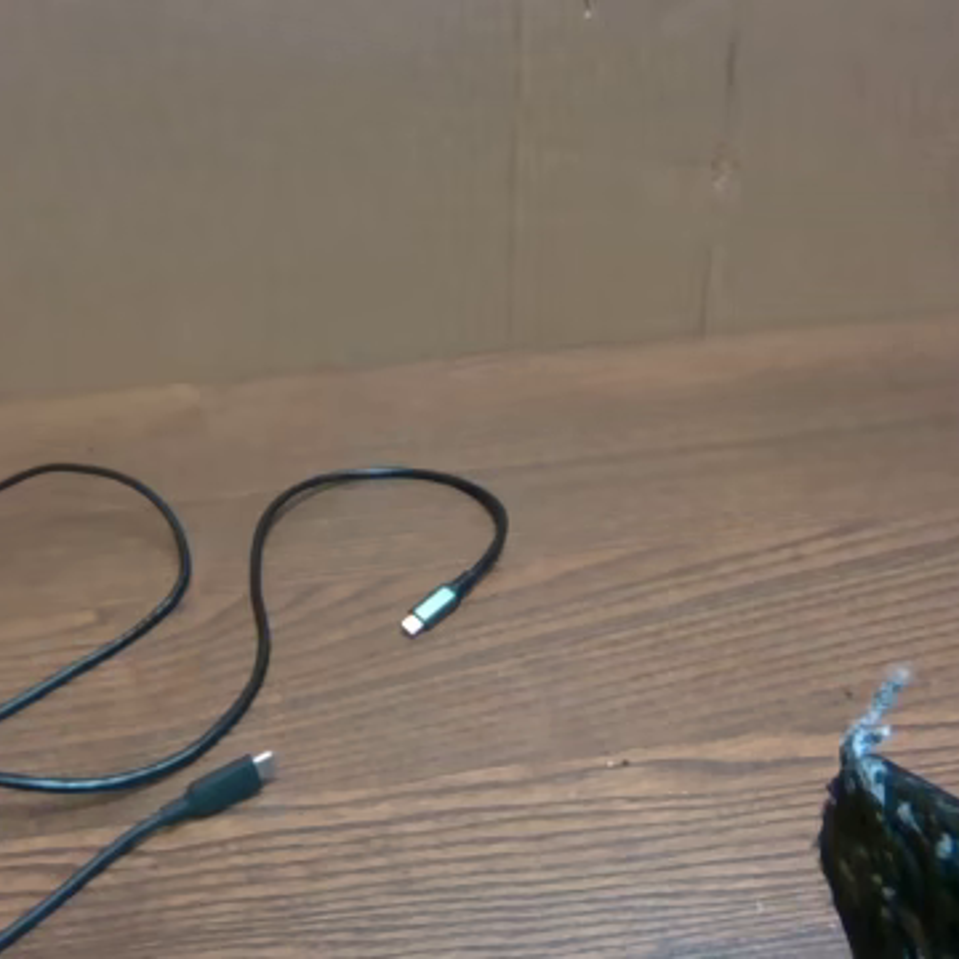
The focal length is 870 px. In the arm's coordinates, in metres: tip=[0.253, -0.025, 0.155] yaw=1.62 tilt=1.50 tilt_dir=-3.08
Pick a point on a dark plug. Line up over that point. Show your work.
Dark plug: at (233, 779)
Where the gripper would land: below the picture
Offset right in the picture ≈ -0.067 m
Offset up in the picture ≈ 0.136 m
Picture right, in the arm's axes = (cos(yaw), sin(yaw)) = (cos(1.62), sin(1.62)) = (-0.049, 0.999)
Picture up, in the arm's axes = (-sin(yaw), cos(yaw)) = (-0.999, -0.049)
Move = offset right × picture right + offset up × picture up = -0.067 × (-0.049, 0.999) + 0.136 × (-0.999, -0.049) = (-0.133, -0.074) m
Goal = tip + move = (0.253, -0.025) + (-0.133, -0.074) = (0.120, -0.099) m
Distance to move = √((-0.133)² + (-0.074)²) = 0.152 m
Already lined up (within 0.02 m)? 0.152 ≥ 0.02, so no
